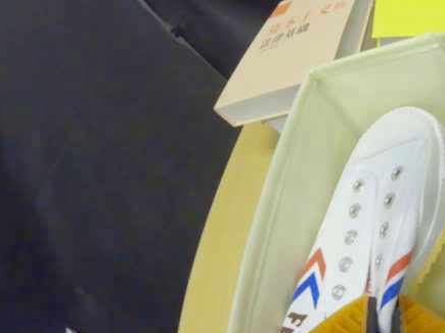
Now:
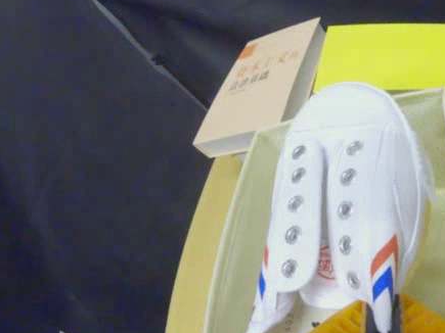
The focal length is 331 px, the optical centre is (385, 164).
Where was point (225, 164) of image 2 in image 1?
[255, 133]
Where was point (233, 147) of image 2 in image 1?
[266, 111]
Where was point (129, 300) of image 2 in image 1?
[141, 296]
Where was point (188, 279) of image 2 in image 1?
[206, 275]
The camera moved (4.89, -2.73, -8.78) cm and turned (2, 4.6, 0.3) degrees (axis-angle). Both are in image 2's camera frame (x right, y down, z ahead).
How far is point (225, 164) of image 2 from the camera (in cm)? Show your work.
Same point in image 1: (255, 133)
Lens distortion: too large to triangulate
Depth by eye ≈ 59.8 cm
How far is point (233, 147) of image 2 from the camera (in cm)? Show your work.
Same point in image 1: (266, 111)
Lens distortion: too large to triangulate
Depth by eye ≈ 40.4 cm
